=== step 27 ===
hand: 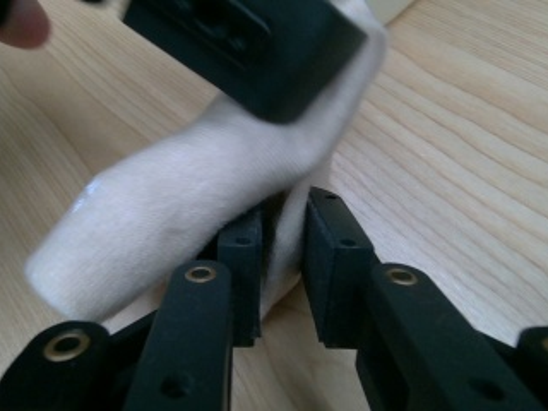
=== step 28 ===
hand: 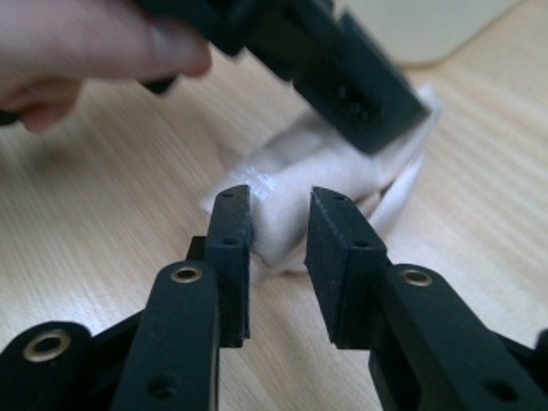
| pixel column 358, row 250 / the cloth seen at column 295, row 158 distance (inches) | 1.9 |
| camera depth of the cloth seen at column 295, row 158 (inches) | 4.5 |
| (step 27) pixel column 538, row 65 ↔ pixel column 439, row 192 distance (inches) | 2.8 |
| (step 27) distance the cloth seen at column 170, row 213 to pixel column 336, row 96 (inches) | 1.6 |
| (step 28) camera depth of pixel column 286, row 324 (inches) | 5.0 |
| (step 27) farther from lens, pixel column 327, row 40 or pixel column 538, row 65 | pixel column 538, row 65 |
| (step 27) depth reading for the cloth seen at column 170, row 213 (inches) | 2.8 |
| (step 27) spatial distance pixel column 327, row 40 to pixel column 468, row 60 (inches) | 4.4 |
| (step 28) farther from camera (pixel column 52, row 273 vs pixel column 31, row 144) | pixel column 31, row 144 |
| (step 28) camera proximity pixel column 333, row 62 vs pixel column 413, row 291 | pixel column 413, row 291 |
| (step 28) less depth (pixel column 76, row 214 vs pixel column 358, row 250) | pixel column 358, row 250 |
